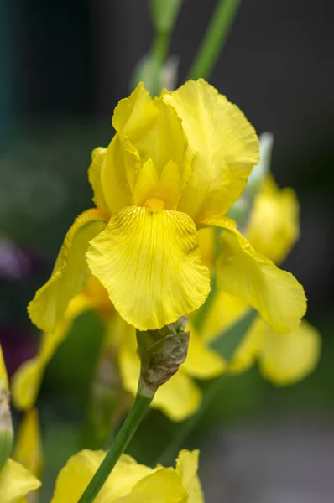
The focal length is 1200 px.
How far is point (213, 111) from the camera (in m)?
0.44
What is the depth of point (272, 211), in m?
0.65
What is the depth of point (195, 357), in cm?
57.0
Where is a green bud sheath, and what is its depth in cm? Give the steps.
Position in the image: (161, 354)
Edges: (142, 394), (181, 316)
Apparent span = √((181 − 142)² + (394 − 316)²) = 87 px
Real span ≈ 3.0 cm
Distance = focal length × real span / apparent span = 1200 × 3.0 / 87 = 41.4 cm
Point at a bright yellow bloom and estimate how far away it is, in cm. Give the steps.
Position in the image: (167, 215)
Edges: (134, 326), (207, 85)
Apparent span = √((207 − 134)² + (326 − 85)²) = 252 px
Real span ≈ 9.2 cm
Distance = focal length × real span / apparent span = 1200 × 9.2 / 252 = 43.8 cm
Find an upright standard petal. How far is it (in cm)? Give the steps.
Position in the image: (214, 149)
Edges: (204, 80), (222, 213)
Apparent span = √((222 − 204)² + (213 − 80)²) = 134 px
Real span ≈ 4.9 cm
Distance = focal length × real span / apparent span = 1200 × 4.9 / 134 = 43.9 cm
